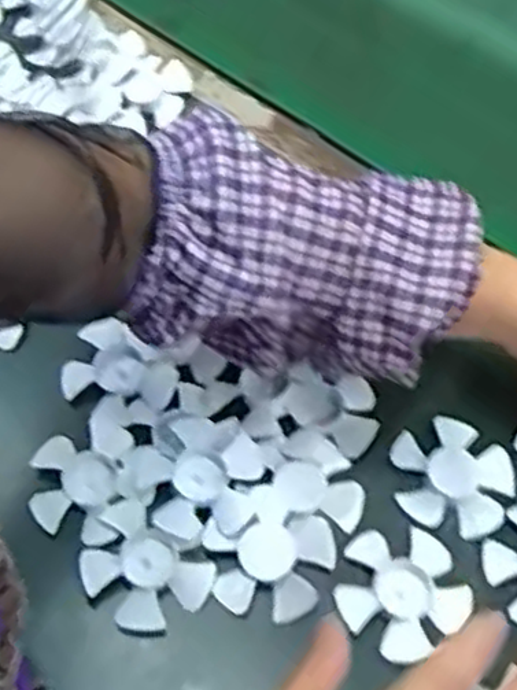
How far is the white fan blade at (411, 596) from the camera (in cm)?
49.3
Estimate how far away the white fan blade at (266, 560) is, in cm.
49.8
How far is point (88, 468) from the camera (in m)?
0.512
